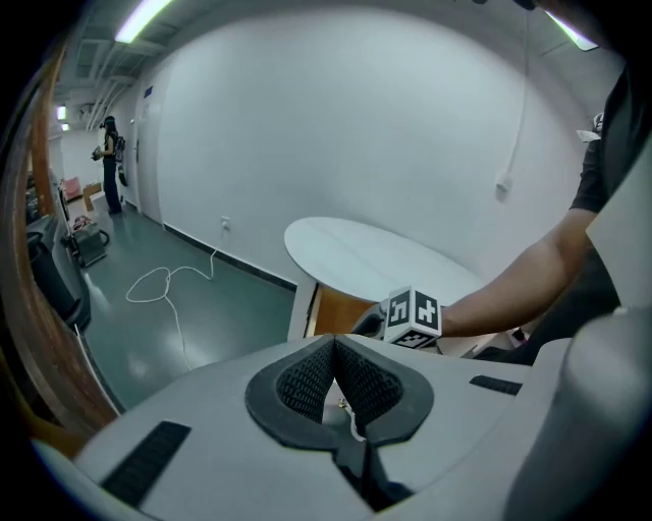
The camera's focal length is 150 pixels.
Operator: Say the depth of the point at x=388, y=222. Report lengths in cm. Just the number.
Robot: 85.6
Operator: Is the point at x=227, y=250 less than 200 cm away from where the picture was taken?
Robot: yep
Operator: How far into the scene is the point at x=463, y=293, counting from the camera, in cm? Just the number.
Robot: 49.6
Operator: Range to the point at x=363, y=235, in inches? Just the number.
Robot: 26.8
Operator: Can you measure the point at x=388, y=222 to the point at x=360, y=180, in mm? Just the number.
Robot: 290
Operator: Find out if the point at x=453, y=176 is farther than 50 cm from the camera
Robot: yep
